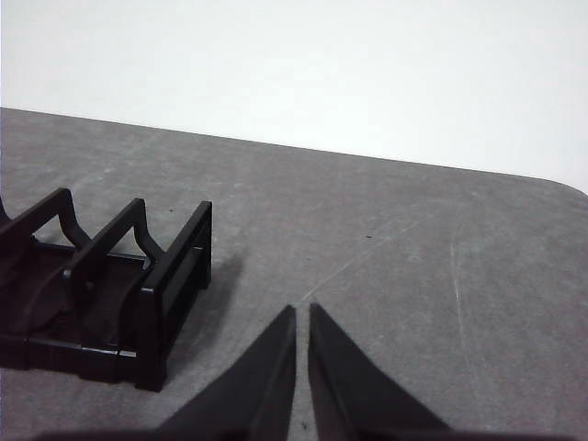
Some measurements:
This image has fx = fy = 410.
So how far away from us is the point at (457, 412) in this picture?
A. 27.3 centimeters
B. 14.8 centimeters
A.

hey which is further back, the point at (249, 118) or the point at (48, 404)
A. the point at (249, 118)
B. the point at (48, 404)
A.

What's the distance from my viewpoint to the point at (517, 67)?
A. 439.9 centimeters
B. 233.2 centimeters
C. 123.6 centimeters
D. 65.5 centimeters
D.

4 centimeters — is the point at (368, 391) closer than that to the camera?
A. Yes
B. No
B.

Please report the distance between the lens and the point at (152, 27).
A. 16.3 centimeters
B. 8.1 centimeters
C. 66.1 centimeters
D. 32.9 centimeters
C.

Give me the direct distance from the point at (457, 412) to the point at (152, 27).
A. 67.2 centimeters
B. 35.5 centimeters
A.

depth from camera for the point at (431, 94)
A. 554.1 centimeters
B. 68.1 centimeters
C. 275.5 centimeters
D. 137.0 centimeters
B.

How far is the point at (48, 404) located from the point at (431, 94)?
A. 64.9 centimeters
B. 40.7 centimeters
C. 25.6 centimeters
A.

